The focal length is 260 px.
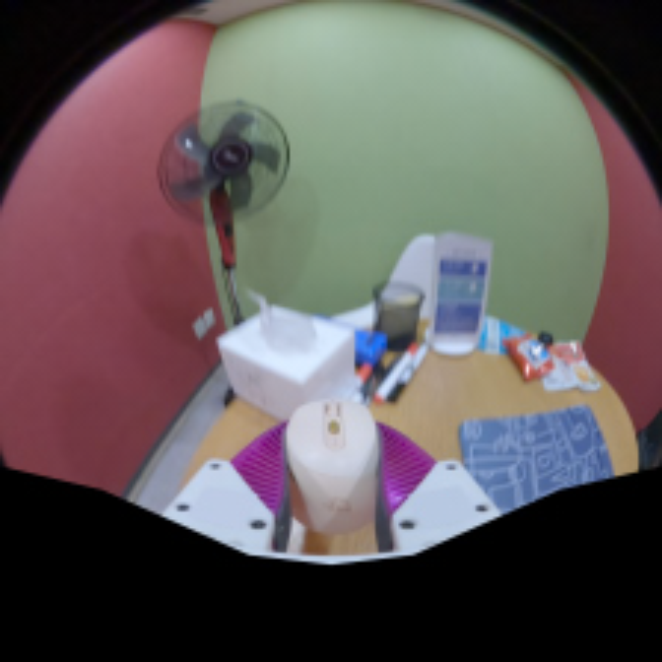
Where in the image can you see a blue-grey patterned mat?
[545,450]

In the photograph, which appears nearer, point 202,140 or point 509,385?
point 509,385

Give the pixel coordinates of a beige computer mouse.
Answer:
(332, 474)

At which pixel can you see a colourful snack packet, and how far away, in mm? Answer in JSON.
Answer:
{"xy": [551, 362], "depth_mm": 343}

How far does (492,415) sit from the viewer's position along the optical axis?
0.302 meters

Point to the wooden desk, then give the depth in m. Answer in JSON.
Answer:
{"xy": [444, 400], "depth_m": 0.339}

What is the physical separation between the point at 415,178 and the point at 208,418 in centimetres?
153.7

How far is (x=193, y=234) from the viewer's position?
1.157 m

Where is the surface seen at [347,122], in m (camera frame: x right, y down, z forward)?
(0.069, -0.907, 0.853)

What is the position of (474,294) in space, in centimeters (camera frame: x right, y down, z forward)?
(23.9, -6.1, 38.4)

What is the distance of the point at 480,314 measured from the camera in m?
0.398

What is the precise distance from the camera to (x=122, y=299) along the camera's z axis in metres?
0.778

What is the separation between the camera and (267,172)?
0.740m

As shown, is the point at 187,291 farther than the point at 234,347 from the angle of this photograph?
Yes

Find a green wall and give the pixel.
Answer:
[444,119]

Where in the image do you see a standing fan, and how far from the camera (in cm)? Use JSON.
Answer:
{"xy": [226, 158], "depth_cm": 58.1}

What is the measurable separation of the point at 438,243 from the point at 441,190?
81.8cm

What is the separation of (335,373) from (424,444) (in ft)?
0.466

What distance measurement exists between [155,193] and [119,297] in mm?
487

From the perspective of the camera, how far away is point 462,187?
90.8 centimetres

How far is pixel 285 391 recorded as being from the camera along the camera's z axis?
28.2cm

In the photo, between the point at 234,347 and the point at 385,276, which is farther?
the point at 385,276

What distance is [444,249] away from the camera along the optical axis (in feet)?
1.187
